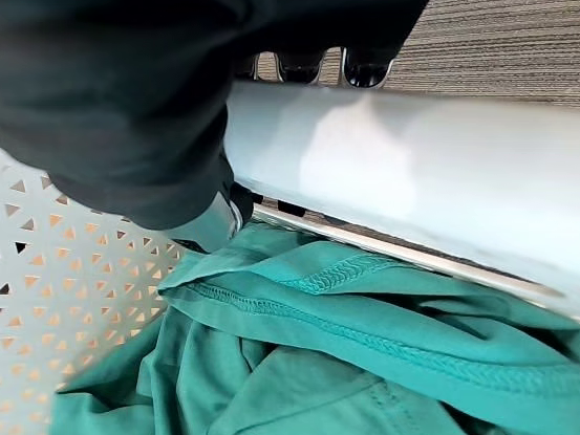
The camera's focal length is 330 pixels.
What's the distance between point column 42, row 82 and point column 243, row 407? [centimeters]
16.0 cm
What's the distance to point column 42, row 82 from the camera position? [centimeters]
4.1 cm
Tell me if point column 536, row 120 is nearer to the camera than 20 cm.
yes
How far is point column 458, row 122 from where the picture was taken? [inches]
3.3 in
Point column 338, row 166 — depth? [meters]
0.092 m
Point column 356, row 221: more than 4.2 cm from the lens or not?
yes
